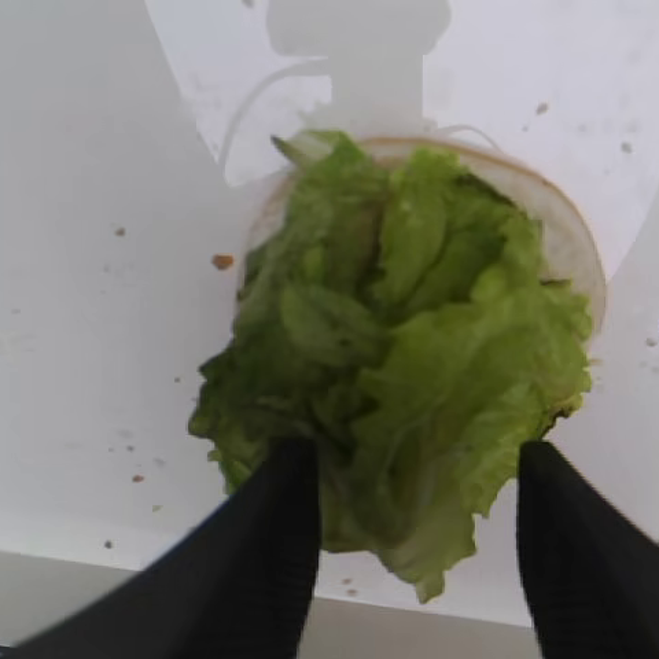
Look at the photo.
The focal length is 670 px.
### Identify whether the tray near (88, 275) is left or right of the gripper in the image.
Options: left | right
left

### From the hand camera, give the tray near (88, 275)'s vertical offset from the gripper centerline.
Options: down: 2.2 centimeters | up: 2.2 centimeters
up: 2.2 centimeters

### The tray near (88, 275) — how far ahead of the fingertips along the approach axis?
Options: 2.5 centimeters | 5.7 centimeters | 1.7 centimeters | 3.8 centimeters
5.7 centimeters

